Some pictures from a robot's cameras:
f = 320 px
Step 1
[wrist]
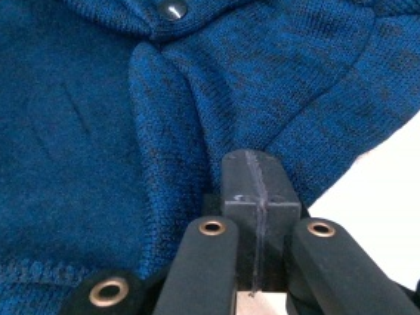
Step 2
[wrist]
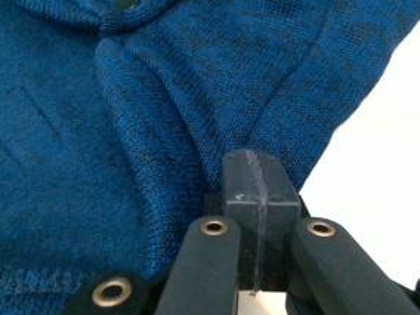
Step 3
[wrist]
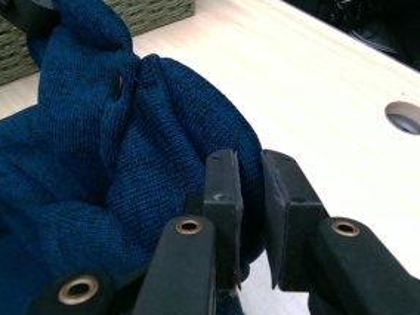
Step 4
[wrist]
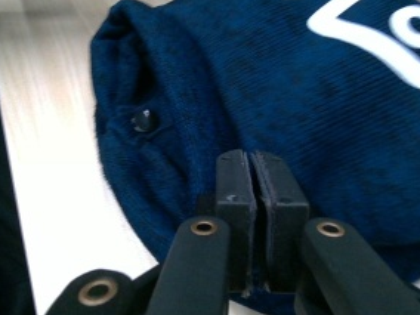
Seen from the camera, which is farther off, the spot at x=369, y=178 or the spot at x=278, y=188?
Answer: the spot at x=369, y=178
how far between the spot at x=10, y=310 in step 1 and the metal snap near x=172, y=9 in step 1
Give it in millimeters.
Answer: About 105 mm, straight-line.
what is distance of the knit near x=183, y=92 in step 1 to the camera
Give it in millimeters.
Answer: 106 mm from the camera.
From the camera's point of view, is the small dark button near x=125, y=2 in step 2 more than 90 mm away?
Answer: yes
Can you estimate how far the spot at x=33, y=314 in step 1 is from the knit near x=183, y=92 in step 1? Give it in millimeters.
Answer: 75 mm or so.
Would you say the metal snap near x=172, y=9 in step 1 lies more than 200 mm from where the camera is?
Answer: no
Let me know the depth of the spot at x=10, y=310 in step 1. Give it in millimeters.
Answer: Around 82 mm.
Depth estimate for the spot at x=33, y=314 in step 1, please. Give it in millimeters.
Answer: Its depth is about 82 mm.
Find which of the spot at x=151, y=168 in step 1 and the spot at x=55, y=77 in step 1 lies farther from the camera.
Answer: That would be the spot at x=55, y=77 in step 1.
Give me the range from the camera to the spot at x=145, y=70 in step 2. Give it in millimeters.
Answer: It's about 125 mm away.
